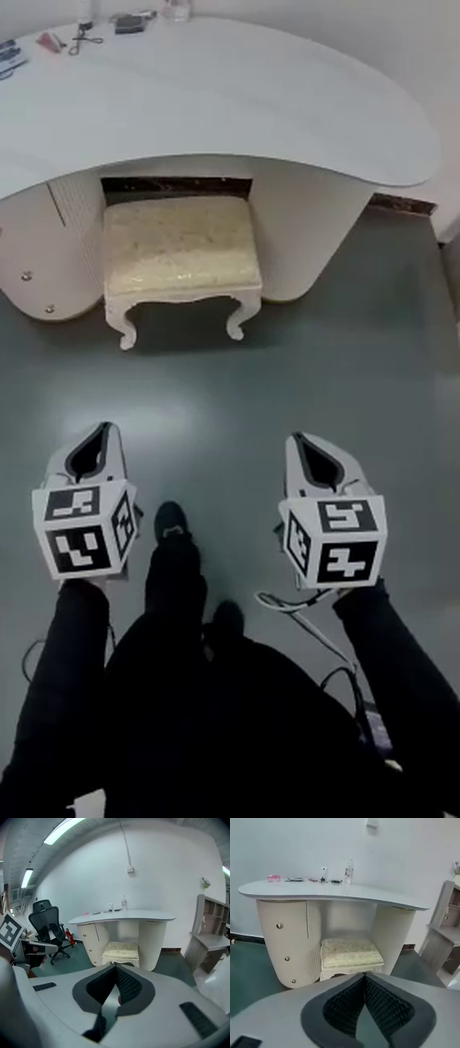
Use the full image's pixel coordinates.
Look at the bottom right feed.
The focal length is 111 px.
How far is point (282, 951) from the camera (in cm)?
51.4
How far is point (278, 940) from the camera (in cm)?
48.5
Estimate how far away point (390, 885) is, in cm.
101.4
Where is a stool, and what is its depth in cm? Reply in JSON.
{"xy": [350, 950], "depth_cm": 62.7}
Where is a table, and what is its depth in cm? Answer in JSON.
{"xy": [384, 902], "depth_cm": 57.5}
